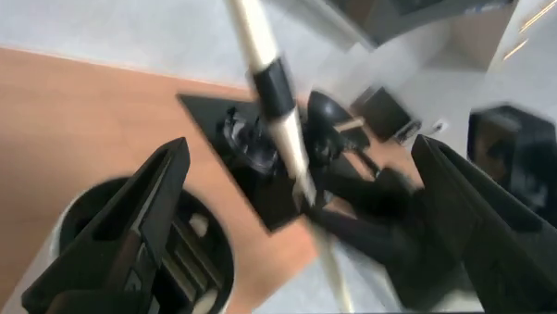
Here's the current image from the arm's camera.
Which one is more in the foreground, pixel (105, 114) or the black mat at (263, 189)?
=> Pixel (105, 114)
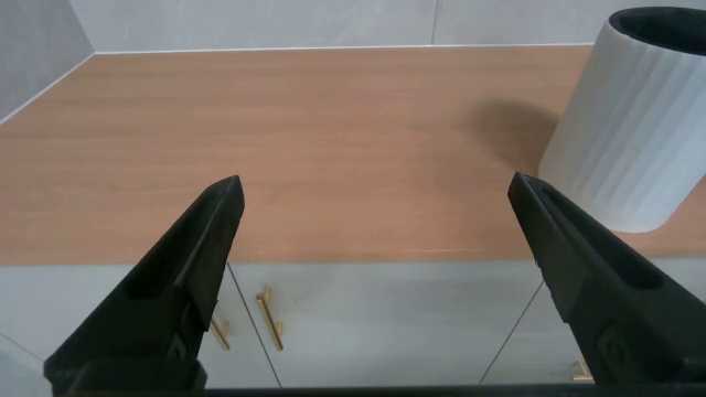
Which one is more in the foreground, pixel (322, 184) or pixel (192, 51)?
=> Pixel (322, 184)
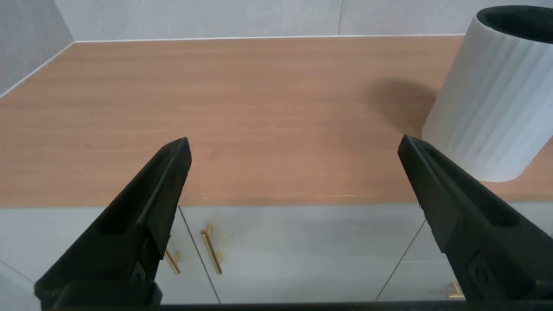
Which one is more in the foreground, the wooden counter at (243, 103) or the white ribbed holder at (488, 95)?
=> The white ribbed holder
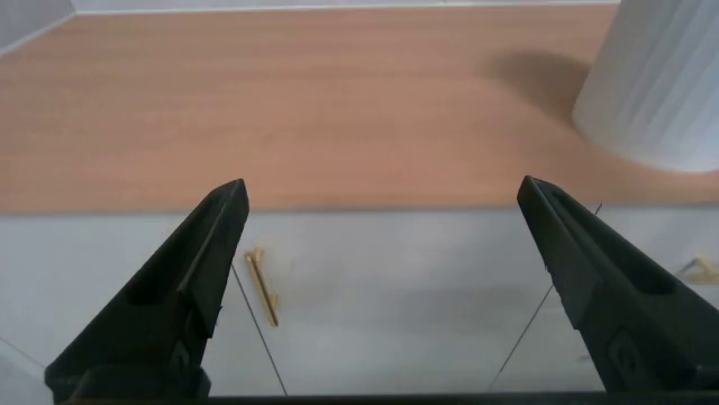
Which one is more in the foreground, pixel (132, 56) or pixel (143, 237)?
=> Pixel (143, 237)
